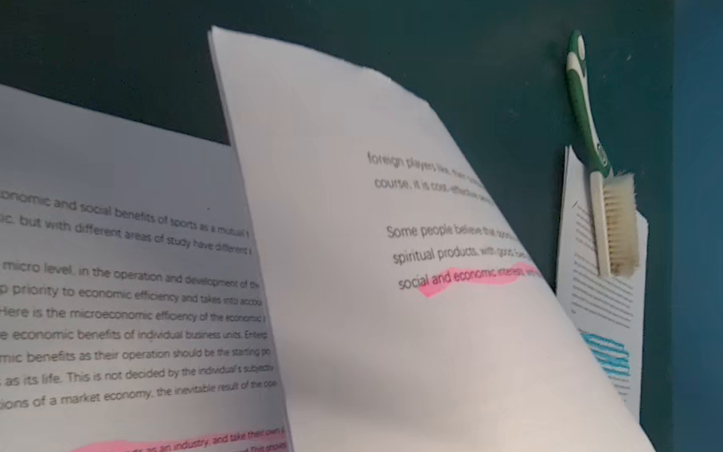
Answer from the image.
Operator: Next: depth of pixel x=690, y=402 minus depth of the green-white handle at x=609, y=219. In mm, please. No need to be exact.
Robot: around 164 millimetres
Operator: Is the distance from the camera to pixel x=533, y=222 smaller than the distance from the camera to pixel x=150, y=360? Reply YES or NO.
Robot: NO
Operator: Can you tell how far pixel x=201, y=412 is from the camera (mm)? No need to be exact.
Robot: around 199 millimetres
